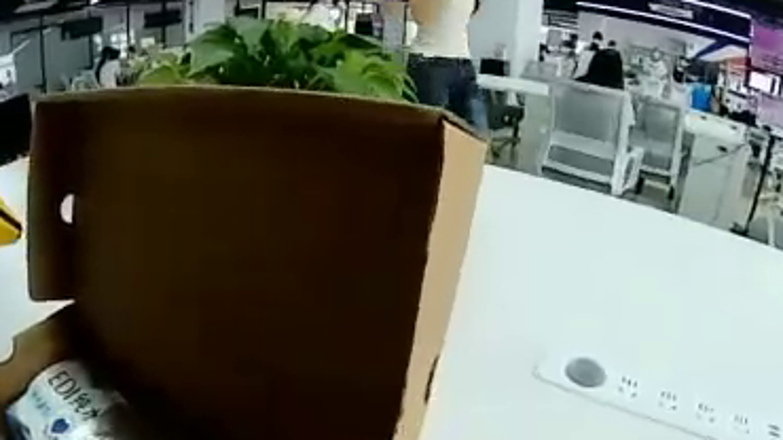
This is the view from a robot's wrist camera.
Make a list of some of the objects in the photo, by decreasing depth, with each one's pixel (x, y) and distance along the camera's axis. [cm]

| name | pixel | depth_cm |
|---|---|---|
| white office chair | [659, 127] | 235.8 |
| white office chair | [589, 138] | 208.9 |
| green potted plant | [235, 51] | 43.5 |

